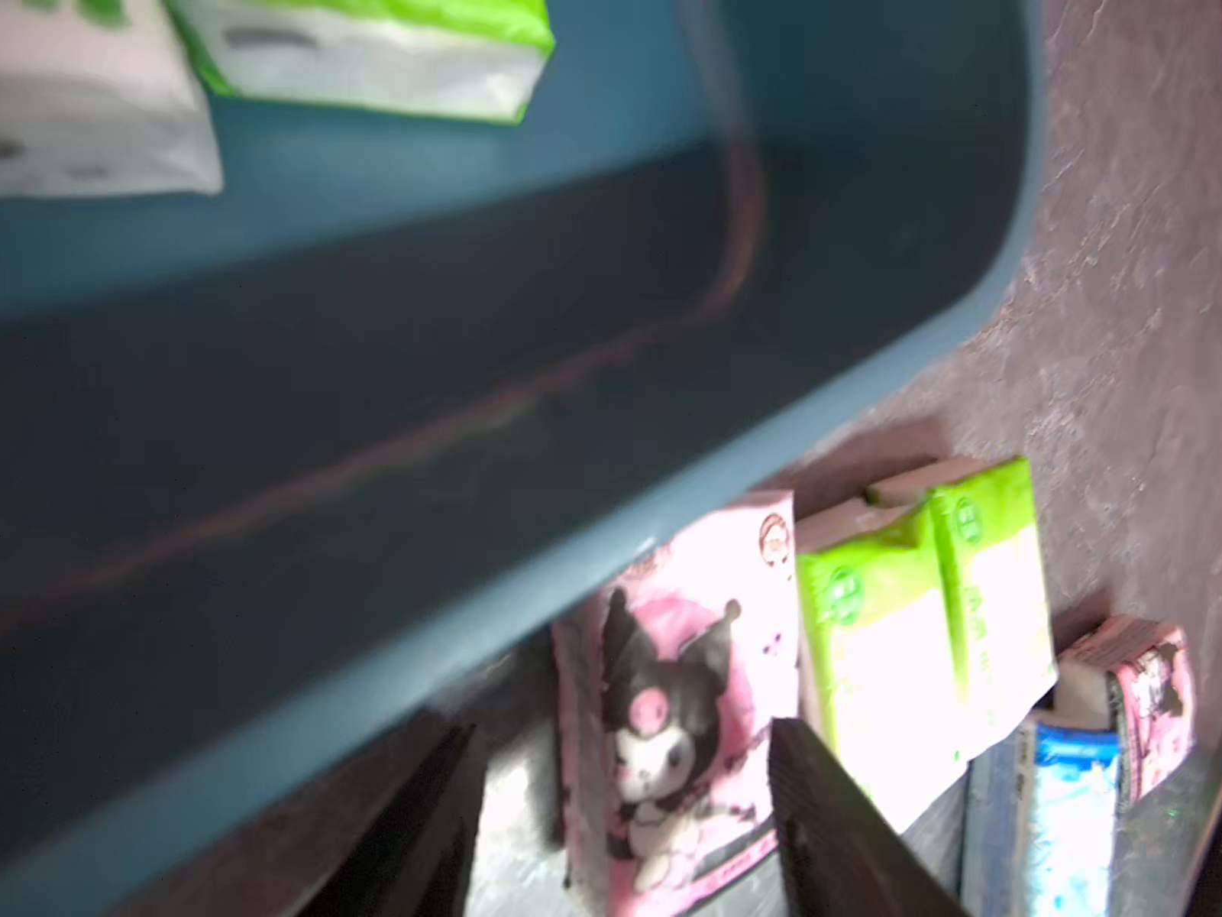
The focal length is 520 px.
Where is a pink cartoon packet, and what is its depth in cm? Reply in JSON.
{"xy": [676, 651], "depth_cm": 9.6}
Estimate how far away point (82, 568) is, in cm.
7.6
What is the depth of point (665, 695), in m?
0.09
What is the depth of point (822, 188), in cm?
12.4
